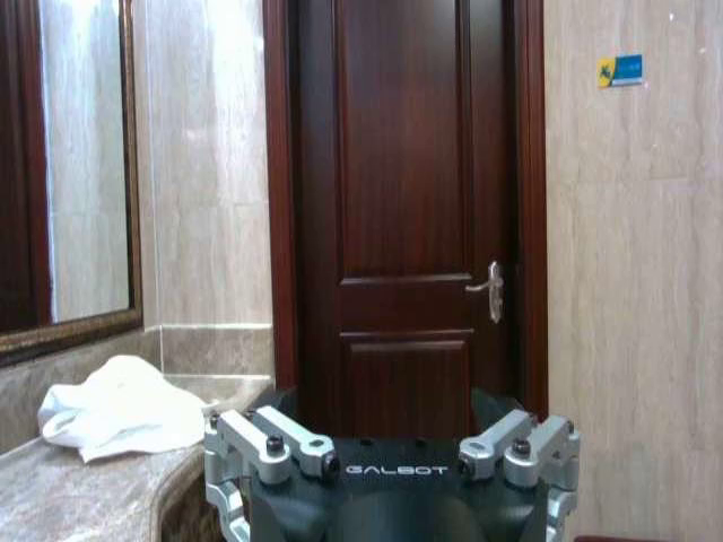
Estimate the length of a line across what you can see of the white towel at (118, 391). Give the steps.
Actual size ≈ 19.4 cm
Edges: (113, 357), (127, 450)
Size in the image = √((127 − 113)² + (450 − 357)²) = 94 px
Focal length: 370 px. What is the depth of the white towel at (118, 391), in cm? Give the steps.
Depth = focal length × actual size / size in the image = 370 × 19.4 / 94 = 76.4 cm
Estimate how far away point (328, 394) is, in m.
1.27
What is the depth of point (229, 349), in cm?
117.2
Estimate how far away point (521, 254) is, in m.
1.11
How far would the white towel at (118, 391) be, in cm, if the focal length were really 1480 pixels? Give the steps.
Depth = focal length × actual size / size in the image = 1480 × 19.4 / 94 = 305.4 cm
